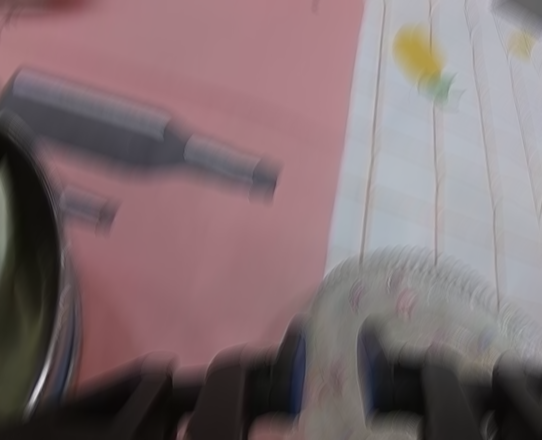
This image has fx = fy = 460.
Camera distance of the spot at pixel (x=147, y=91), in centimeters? 26.3 cm.
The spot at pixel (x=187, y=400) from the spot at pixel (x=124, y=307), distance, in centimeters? 12.3 cm.
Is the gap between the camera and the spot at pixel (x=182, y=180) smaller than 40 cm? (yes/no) Yes.
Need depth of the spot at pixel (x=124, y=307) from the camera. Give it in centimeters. 20.3 cm.
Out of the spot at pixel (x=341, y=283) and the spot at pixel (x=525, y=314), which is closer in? The spot at pixel (x=341, y=283).
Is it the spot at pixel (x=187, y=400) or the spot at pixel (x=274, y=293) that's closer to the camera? The spot at pixel (x=187, y=400).
